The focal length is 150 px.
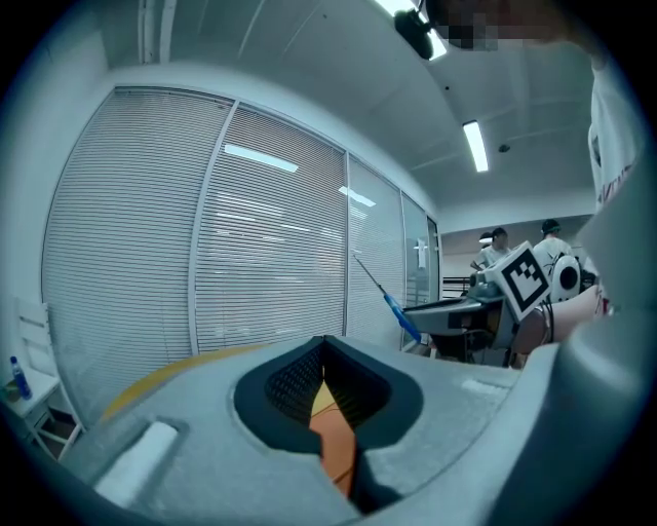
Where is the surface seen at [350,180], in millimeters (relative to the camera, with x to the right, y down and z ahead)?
(240, -830, 1480)

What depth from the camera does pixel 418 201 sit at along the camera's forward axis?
2575mm

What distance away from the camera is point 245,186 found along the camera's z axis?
87.3 cm

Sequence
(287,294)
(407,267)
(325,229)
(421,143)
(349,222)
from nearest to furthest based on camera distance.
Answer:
(287,294) → (325,229) → (349,222) → (407,267) → (421,143)

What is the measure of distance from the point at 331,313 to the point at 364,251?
70.4 centimetres

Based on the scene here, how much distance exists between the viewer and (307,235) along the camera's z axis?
1.139 meters

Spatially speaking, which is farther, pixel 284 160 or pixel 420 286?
pixel 420 286

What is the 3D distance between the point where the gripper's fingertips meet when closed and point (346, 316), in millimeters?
1299

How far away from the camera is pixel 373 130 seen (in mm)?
1888

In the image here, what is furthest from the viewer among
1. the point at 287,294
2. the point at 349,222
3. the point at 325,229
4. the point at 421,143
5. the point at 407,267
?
the point at 421,143

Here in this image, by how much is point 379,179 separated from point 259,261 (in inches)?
70.52

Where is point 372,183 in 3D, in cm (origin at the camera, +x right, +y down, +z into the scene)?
(54.3, -93.8, 172.1)

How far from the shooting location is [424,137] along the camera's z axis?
2.211 m

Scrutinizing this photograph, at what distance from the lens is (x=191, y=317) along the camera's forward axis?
2.093 feet

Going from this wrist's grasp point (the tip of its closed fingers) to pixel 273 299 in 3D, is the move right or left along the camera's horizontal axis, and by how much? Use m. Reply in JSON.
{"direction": "left", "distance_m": 0.354}

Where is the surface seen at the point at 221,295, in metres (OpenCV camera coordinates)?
(-0.598, 0.195, 0.766)

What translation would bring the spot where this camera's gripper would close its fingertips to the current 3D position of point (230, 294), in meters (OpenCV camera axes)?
(-0.564, 0.139, 0.689)

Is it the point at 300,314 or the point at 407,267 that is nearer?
the point at 300,314

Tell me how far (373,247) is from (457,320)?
5.043 ft

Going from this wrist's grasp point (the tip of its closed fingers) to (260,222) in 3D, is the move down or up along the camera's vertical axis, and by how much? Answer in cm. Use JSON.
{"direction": "up", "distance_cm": 30.0}

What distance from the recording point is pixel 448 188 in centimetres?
331.7

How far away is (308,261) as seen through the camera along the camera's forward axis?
1134mm

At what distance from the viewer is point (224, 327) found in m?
0.757

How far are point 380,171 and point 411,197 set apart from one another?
36.73 inches

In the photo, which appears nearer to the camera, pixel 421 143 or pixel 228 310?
pixel 228 310

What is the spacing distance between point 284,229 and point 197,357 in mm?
889

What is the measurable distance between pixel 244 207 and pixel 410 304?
2.395 m
